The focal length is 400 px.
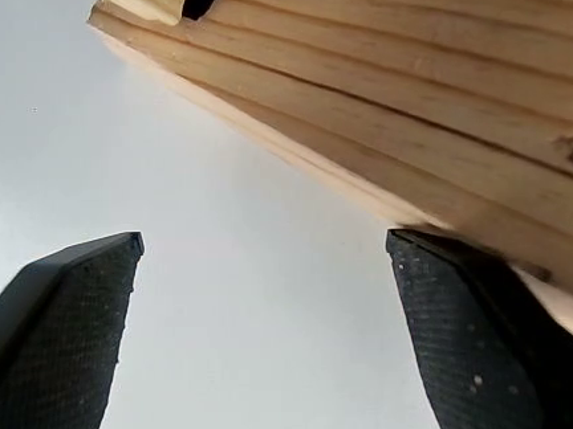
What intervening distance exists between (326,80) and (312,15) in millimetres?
22

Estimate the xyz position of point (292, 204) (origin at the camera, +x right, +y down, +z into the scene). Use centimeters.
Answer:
(0.2, -0.3, 12.9)

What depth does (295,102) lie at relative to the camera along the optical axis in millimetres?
106

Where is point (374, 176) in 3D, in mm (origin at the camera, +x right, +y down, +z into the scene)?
(19, -8, 91)

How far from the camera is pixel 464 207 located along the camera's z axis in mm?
82

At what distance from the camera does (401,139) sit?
91 mm

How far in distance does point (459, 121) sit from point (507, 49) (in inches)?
0.66

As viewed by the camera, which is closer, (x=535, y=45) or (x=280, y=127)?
(x=535, y=45)

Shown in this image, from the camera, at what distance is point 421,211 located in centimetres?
8.7

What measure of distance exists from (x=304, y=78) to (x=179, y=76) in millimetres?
49

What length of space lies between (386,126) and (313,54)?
0.100 feet

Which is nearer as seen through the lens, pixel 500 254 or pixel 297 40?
pixel 500 254

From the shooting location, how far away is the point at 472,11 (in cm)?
9.1

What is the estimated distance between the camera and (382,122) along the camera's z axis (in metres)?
0.094

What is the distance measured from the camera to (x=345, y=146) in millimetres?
96

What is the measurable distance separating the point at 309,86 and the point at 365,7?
2.3cm

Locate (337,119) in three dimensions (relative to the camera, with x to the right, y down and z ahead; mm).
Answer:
(12, -23, 99)

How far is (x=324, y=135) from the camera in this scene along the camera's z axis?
10.0 centimetres

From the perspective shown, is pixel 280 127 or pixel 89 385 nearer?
pixel 89 385

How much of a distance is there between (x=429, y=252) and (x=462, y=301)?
1.4 cm

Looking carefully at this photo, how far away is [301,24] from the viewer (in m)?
0.112
